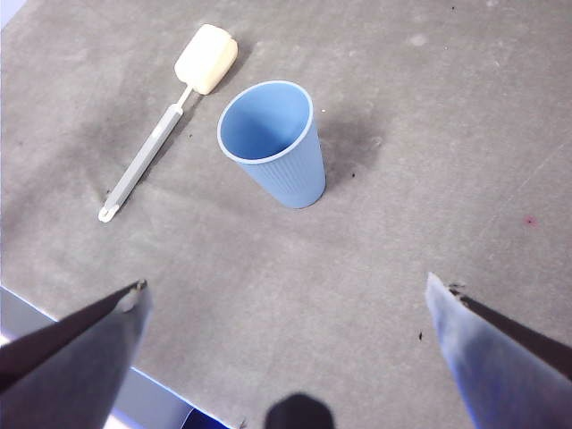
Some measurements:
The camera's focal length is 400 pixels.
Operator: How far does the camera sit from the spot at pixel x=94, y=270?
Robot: 448mm.
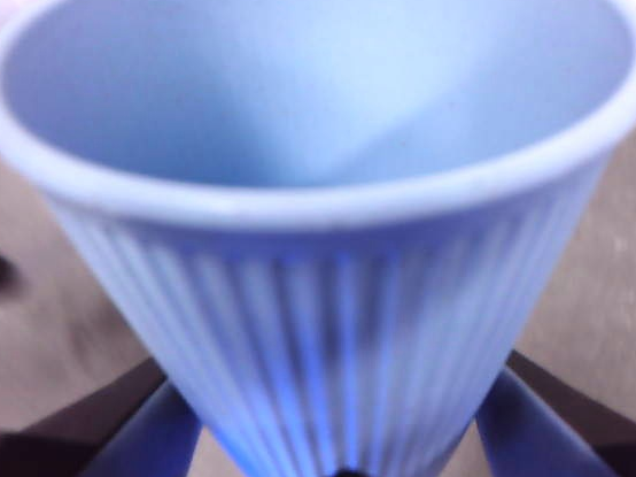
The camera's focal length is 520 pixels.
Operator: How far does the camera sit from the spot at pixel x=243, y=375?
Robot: 69mm.
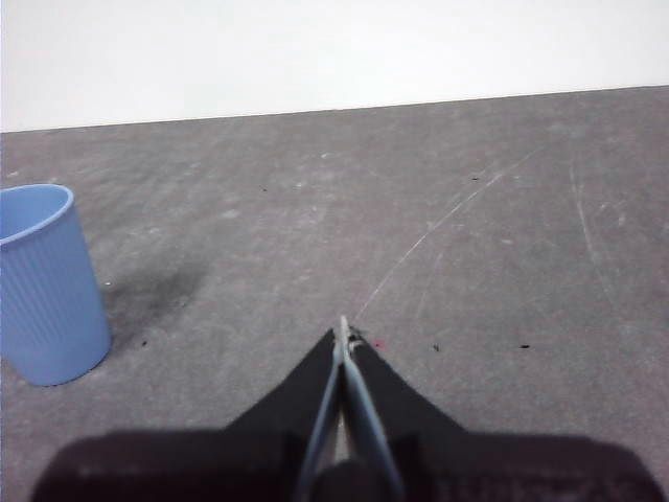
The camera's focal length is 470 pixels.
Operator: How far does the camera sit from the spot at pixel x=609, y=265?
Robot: 344mm.
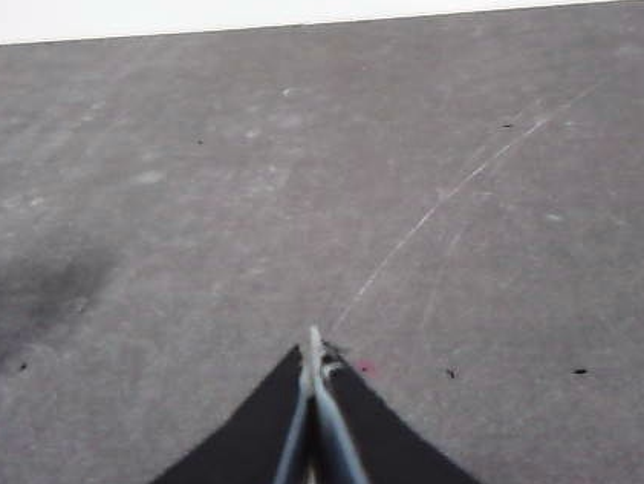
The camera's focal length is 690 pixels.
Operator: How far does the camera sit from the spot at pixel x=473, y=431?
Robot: 269mm.
